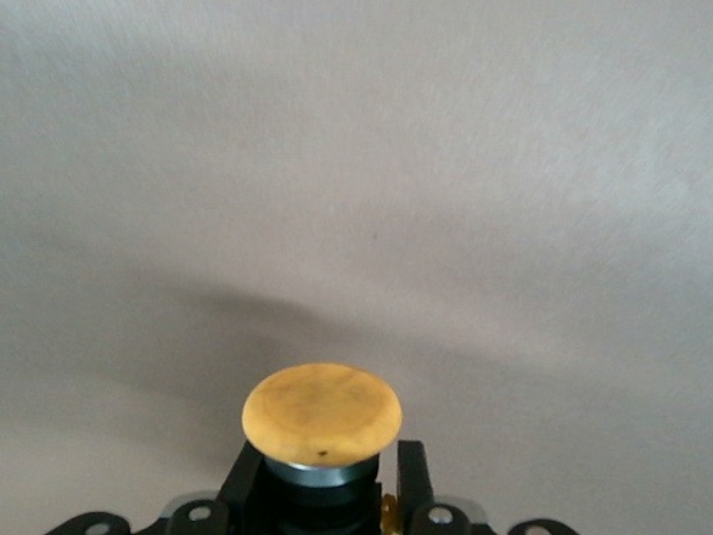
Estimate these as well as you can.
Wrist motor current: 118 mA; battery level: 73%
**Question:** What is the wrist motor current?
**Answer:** The wrist motor current is 118 mA.

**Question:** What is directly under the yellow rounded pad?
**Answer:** A silvery ring is directly under the yellow pad.

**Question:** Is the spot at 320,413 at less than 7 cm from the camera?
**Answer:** no

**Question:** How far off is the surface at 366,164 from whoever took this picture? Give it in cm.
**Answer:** 19.4 cm

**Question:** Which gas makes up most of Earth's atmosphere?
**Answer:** Nitrogen makes up most of Earth's atmosphere.

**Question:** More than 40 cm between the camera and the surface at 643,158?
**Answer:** no

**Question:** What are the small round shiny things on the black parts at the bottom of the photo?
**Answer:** They look like the heads of screws or bolts.

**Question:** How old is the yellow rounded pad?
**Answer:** Can't tell from the photo.

